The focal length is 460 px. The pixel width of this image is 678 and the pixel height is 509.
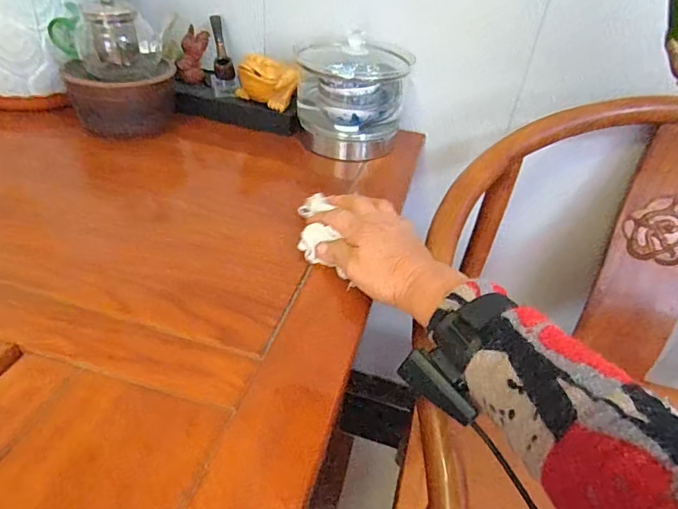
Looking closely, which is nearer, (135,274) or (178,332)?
(178,332)

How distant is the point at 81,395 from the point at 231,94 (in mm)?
511

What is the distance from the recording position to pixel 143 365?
34.8cm

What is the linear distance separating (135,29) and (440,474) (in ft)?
2.049

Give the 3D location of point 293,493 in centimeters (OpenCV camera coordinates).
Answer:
(-2.8, 14.7, 28.6)

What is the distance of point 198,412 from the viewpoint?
321 millimetres

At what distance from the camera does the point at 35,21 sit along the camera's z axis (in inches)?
23.02

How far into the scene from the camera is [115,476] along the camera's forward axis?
28.2 centimetres

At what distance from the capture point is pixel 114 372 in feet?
1.122

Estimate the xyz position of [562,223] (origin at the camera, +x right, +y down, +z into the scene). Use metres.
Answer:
(0.401, -0.055, 0.834)

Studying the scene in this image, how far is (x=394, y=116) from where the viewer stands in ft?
2.152

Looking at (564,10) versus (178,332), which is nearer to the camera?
(178,332)

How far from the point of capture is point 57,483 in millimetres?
278

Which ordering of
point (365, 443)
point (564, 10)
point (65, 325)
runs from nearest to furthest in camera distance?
point (65, 325)
point (564, 10)
point (365, 443)

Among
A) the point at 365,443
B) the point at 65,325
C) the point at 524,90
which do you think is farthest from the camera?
the point at 365,443

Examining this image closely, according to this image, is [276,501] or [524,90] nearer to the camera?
[276,501]

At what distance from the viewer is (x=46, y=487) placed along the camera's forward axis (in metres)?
0.275

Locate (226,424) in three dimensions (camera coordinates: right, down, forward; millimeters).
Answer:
(-77, 116, 317)

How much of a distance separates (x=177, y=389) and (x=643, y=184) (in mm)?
677

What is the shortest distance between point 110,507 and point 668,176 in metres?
0.753

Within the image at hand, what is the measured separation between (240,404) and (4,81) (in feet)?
1.970

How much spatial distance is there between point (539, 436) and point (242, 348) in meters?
0.219

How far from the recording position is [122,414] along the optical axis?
12.40 inches
